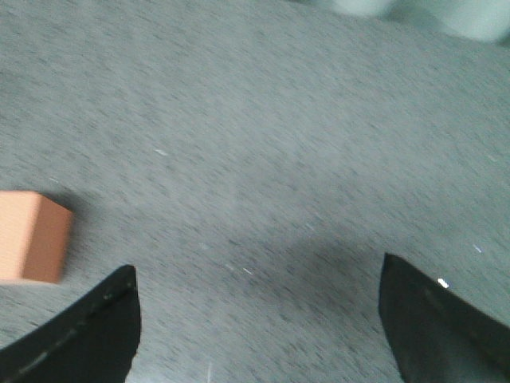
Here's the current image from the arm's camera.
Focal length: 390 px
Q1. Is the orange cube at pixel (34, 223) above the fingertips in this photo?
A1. Yes.

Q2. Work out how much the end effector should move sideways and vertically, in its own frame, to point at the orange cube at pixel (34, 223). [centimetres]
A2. Move the gripper 15.2 centimetres to the left and 5.0 centimetres down.

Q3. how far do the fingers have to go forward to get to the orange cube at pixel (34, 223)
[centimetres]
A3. 14.3 centimetres from the fingertips.

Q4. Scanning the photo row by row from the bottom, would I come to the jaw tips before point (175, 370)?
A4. No.

